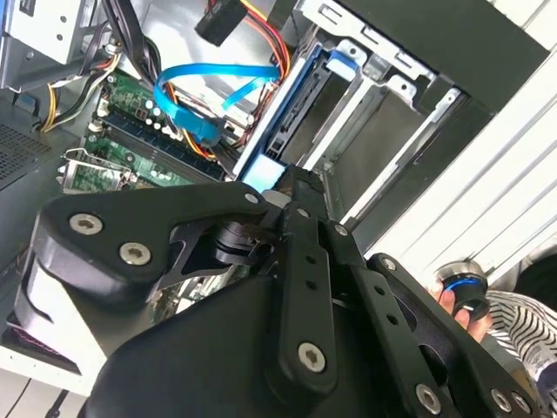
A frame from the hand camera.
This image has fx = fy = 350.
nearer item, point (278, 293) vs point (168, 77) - Point (278, 293).
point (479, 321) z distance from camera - 17.2 inches.
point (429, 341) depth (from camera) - 3.9 inches.
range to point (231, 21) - 6.6 inches.
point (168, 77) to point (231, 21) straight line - 2.4 inches.
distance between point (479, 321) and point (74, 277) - 19.5 inches.
